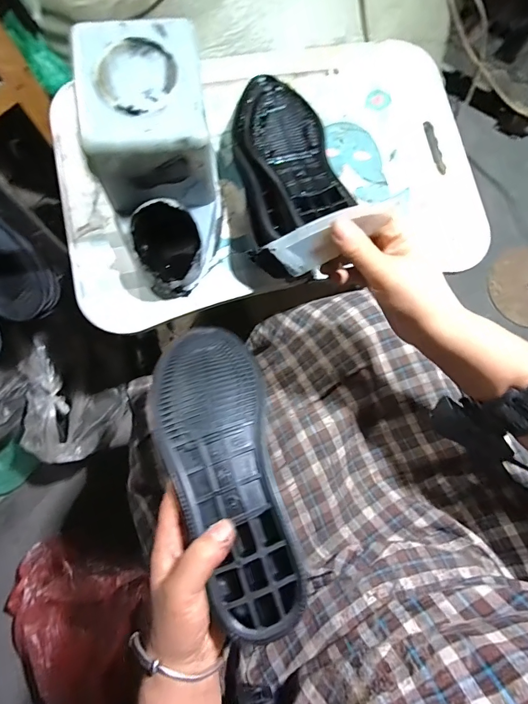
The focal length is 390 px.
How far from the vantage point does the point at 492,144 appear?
995 mm

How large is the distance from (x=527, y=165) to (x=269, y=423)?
103.5 cm

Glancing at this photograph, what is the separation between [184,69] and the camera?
0.399 metres

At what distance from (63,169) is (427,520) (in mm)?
629

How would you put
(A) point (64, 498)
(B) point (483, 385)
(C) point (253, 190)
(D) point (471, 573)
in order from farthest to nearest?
1. (A) point (64, 498)
2. (C) point (253, 190)
3. (D) point (471, 573)
4. (B) point (483, 385)

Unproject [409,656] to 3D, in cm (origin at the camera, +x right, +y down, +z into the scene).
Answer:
(9.5, 19.8, 25.3)

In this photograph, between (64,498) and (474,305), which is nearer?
(64,498)

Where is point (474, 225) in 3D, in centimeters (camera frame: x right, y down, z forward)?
(30.5, -18.3, 56.6)

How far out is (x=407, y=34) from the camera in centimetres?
73.4

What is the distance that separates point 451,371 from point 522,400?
55 millimetres

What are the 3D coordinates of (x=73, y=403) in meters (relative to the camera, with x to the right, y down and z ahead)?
(-0.345, 0.094, 0.704)

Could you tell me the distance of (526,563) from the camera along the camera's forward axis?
0.368 m

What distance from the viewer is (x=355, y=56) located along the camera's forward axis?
60.0 centimetres

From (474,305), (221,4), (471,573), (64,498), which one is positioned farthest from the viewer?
(474,305)

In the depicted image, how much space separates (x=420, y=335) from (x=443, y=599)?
0.671ft

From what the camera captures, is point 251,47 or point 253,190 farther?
point 251,47

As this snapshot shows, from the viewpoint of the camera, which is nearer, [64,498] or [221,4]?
[221,4]

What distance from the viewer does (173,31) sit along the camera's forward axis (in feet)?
1.331

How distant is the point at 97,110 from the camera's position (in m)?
0.384

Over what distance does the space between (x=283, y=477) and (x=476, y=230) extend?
45.4cm

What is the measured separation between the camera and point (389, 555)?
352 millimetres

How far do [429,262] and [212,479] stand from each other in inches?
17.03

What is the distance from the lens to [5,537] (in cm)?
79.4
